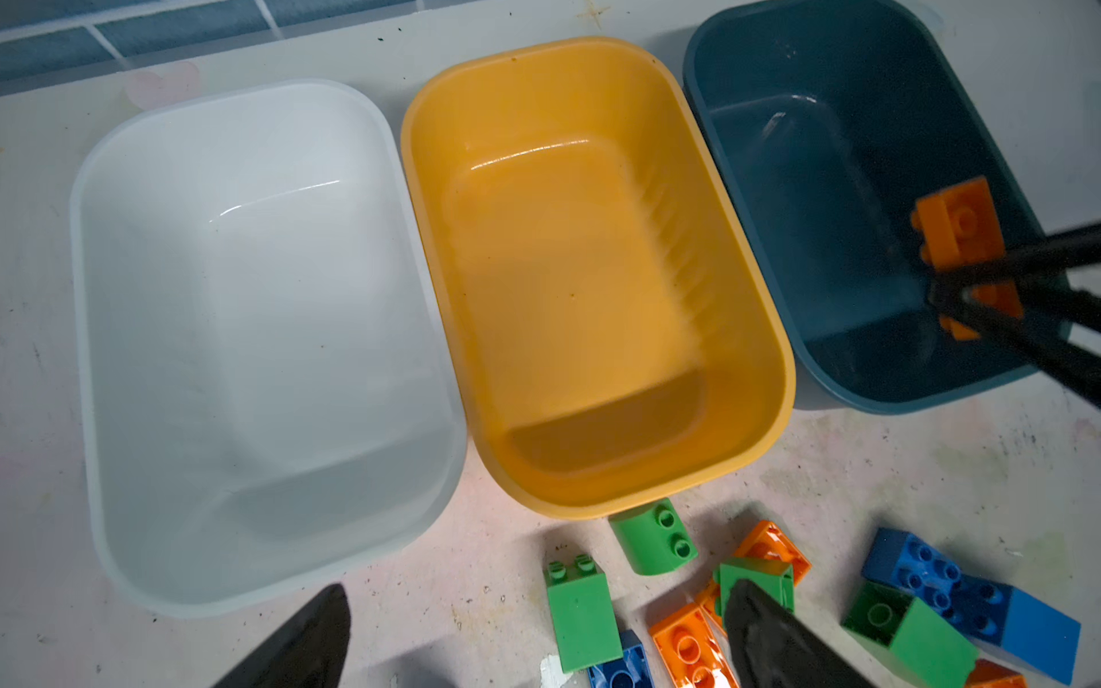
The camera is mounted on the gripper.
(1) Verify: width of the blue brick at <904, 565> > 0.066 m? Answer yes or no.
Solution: no
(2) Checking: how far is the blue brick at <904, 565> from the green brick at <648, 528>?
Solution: The distance is about 0.151 m.
